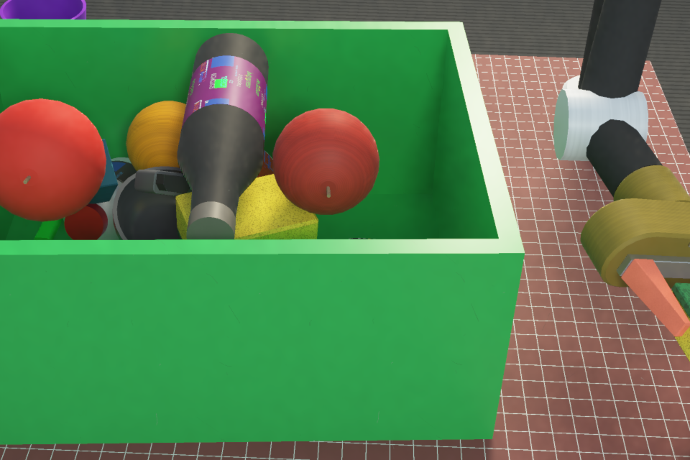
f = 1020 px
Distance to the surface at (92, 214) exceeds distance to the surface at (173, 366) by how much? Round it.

4 inches.

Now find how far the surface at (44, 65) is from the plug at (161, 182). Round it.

8 inches.

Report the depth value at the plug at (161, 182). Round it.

28 inches.

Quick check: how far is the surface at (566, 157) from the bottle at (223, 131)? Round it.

11 inches.

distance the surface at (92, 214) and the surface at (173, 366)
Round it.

7 inches.

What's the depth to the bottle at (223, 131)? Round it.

27 inches.

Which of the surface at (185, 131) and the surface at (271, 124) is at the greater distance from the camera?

The surface at (271, 124).

